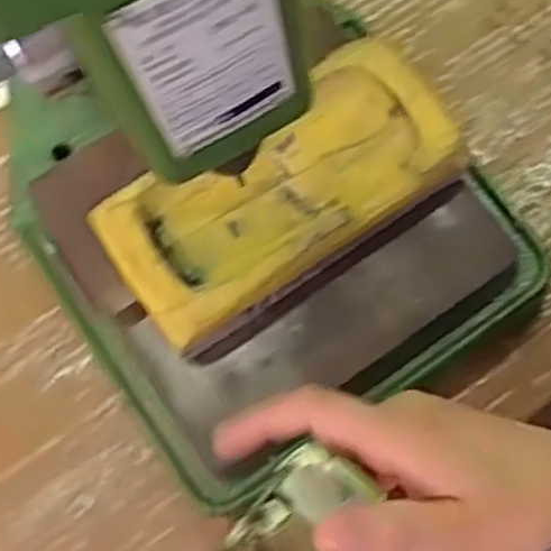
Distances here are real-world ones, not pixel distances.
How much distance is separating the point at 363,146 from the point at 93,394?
0.621 feet

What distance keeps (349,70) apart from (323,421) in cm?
18.2

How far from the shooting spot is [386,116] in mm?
394

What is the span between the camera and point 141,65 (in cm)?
21.1

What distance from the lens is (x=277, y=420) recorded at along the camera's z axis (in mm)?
312

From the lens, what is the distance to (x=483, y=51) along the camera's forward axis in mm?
486

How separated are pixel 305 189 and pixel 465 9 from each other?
178mm

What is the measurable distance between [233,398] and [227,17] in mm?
217

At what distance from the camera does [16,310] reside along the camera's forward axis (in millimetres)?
470

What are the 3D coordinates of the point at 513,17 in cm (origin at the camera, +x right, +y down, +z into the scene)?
(14.2, -15.3, 48.6)

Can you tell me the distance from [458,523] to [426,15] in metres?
0.321

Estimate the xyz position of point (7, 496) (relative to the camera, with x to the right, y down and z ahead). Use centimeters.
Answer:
(-13.4, 11.2, 43.2)

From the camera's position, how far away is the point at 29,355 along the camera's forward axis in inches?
18.10

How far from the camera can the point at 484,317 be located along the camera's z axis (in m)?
0.401

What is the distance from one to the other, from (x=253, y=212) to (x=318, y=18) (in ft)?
0.368

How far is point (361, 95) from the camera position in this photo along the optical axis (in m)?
0.397

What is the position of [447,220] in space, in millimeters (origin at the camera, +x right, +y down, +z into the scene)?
(85, -27, 400)

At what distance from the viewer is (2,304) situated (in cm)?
47.2

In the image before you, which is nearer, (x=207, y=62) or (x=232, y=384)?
(x=207, y=62)
